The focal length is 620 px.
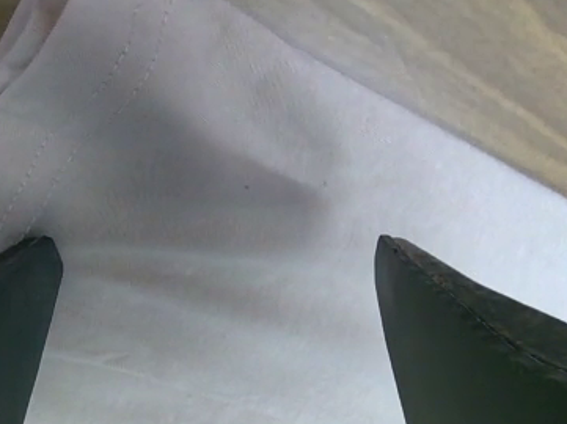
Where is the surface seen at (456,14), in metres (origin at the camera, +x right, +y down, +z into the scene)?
(0.048, -0.055, 0.171)

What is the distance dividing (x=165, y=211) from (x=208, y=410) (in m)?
0.066

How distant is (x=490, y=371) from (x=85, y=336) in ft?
0.361

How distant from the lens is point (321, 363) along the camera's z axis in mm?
195

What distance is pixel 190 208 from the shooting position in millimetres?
160

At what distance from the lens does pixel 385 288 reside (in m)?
0.148

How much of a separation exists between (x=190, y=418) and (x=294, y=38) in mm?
113

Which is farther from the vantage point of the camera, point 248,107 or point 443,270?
point 248,107

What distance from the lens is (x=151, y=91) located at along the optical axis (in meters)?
0.144

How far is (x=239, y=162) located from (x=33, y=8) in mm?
62

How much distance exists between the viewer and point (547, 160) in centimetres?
20.1

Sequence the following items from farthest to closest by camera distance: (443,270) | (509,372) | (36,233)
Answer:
(36,233)
(443,270)
(509,372)

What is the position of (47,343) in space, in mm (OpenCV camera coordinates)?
(-62, 34, 158)

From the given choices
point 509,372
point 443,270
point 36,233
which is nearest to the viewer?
point 509,372

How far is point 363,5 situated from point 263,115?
39mm

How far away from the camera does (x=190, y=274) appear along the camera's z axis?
16.7 cm

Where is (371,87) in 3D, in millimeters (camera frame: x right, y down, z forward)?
(24, -34, 169)

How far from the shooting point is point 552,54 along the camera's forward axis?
18.8 centimetres

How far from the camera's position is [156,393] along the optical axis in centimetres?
17.6

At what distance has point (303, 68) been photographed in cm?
15.9

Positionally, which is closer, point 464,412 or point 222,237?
point 464,412

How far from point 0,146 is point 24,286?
0.033m

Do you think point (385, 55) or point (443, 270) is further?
point (385, 55)
